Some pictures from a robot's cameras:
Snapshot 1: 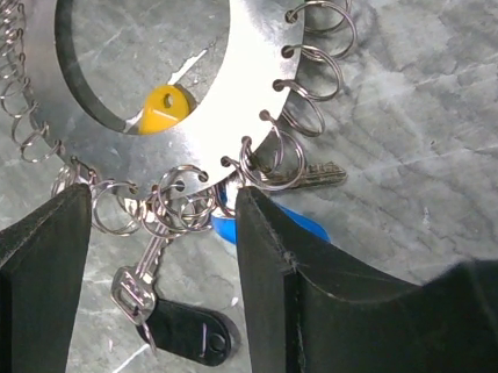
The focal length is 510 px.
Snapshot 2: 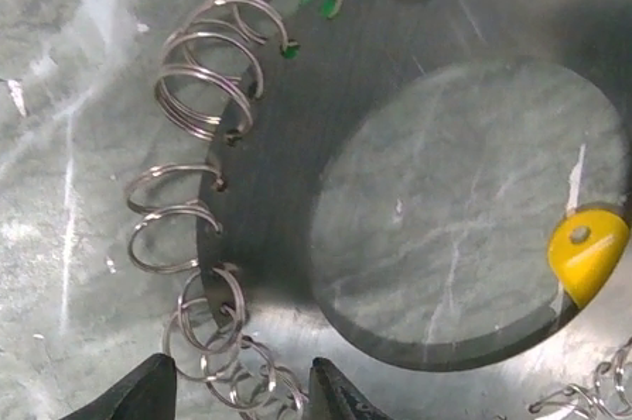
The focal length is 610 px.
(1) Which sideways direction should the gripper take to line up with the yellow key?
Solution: Right.
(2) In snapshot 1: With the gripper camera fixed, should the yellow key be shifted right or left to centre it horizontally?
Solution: Right.
